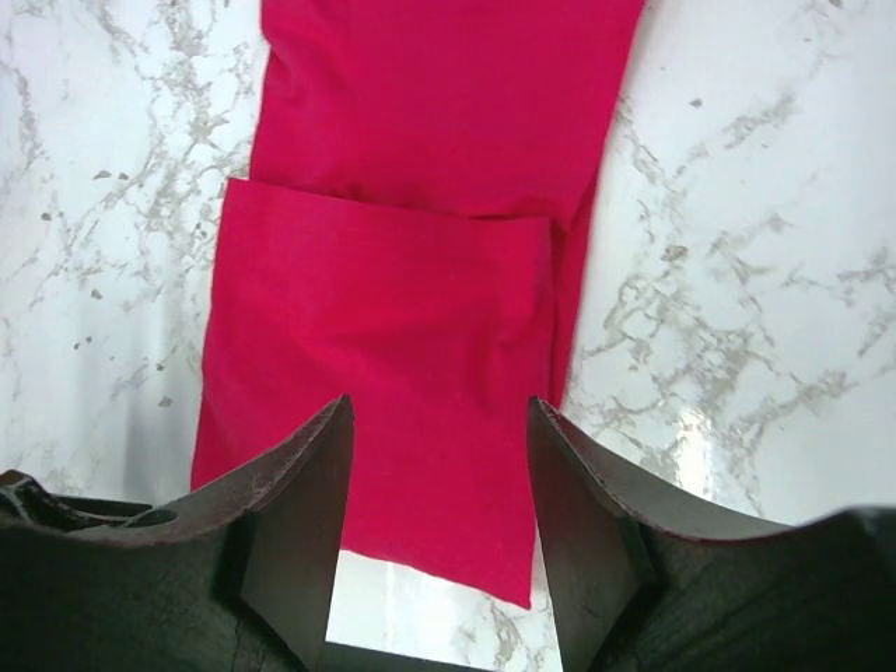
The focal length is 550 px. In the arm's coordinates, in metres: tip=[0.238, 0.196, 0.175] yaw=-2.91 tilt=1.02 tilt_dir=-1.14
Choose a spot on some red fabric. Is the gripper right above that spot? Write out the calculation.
Red fabric: pixel (402, 244)
Going straight down, the gripper lands at: (533, 407)
Error right in the image ≈ -0.068 m
Error up in the image ≈ 0.092 m
Image right, in the arm's axes = (cos(yaw), sin(yaw)) = (cos(-2.91), sin(-2.91)) = (-0.973, -0.230)
Image up, in the arm's axes = (-sin(yaw), cos(yaw)) = (0.230, -0.973)
Move = error right * image right + error up * image up = -0.068 * (-0.973, -0.230) + 0.092 * (0.230, -0.973) = (0.087, -0.074) m
New position = tip + move = (0.238, 0.196) + (0.087, -0.074) = (0.325, 0.122) m
Distance to move = sqrt(0.087^2 + (-0.074)^2) = 0.114 m
Lined up (within 0.02 m)? 0.114 >= 0.02, so no
